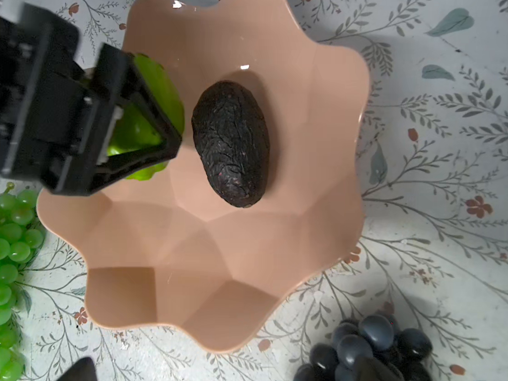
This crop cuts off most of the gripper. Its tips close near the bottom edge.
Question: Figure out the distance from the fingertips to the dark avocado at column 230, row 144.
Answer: 5.8in

